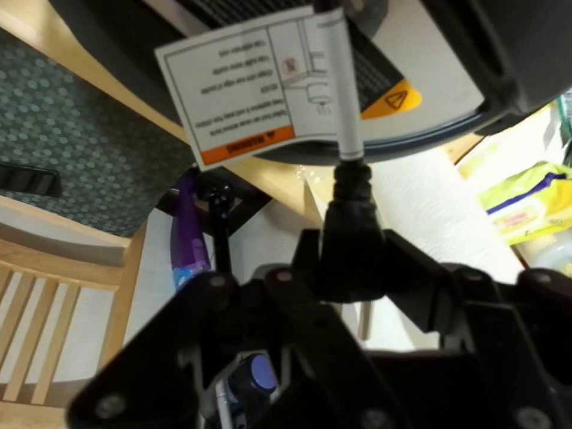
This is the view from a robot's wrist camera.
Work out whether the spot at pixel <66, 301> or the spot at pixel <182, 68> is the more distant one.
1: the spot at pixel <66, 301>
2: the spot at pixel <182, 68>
1: the spot at pixel <66, 301>
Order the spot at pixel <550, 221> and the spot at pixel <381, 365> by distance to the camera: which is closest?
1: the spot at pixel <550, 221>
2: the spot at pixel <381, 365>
2: the spot at pixel <381, 365>
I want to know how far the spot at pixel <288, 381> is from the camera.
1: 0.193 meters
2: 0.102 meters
2: 0.102 meters
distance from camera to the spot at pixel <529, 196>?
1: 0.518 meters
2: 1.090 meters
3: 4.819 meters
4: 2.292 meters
1: 0.518 meters
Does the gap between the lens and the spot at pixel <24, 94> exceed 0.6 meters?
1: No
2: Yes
2: Yes
